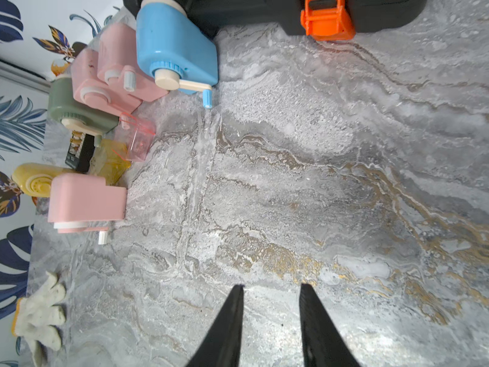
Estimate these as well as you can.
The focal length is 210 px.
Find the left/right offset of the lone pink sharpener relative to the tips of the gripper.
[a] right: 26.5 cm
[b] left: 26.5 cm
[b]

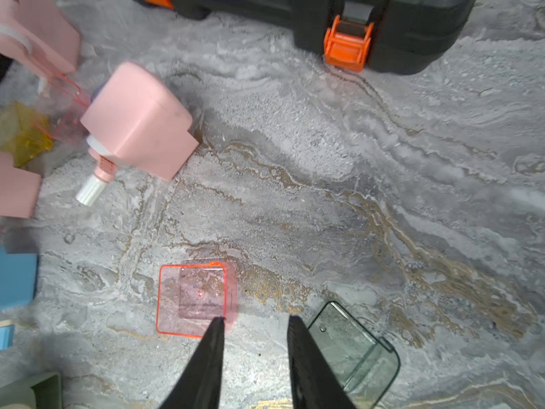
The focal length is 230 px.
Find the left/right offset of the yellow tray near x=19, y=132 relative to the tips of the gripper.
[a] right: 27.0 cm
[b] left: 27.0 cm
[b]

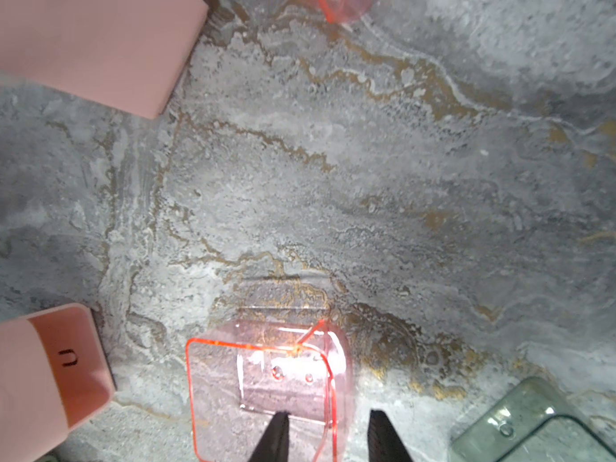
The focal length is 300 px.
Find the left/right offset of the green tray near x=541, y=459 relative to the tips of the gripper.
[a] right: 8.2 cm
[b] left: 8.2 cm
[a]

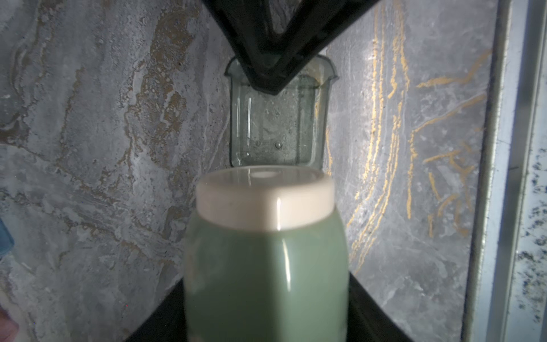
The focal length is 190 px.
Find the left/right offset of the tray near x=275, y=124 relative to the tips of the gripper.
Right: 0.4 cm

